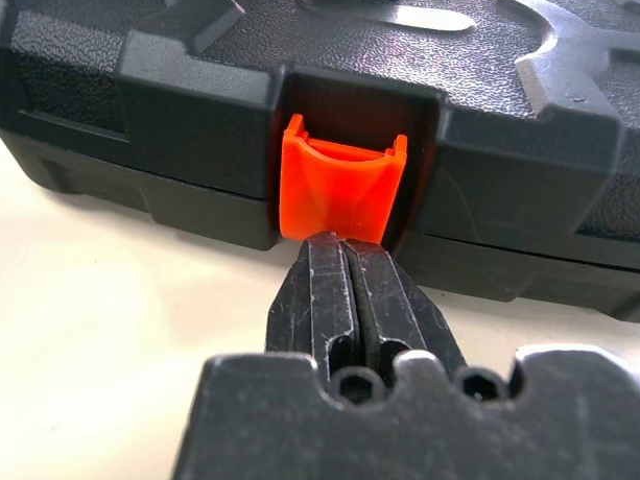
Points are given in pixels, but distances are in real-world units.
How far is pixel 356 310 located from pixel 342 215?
0.113 feet

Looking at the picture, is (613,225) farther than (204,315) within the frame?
No

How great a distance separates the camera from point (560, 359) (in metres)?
0.055

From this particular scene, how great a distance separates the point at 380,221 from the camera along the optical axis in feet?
0.332

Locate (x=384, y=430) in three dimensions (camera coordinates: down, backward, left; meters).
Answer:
(0.022, -0.047, -0.007)

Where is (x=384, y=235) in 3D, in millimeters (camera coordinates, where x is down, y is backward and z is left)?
(-1, -113, -18)

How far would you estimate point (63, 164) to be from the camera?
12.1cm

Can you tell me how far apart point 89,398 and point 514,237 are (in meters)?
0.110

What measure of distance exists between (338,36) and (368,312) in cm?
7.5

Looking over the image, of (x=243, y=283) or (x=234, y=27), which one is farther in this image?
(x=243, y=283)

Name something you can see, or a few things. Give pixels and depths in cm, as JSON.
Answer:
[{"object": "small orange latch", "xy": [340, 191], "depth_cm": 9.6}]

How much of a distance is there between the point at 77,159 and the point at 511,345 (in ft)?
0.443

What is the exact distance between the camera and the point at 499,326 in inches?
4.78

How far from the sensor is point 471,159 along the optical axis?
87 mm

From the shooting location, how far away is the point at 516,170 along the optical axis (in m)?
0.087

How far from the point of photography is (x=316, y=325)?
63 millimetres

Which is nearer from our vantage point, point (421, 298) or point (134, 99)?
point (421, 298)

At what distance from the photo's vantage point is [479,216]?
0.097 m
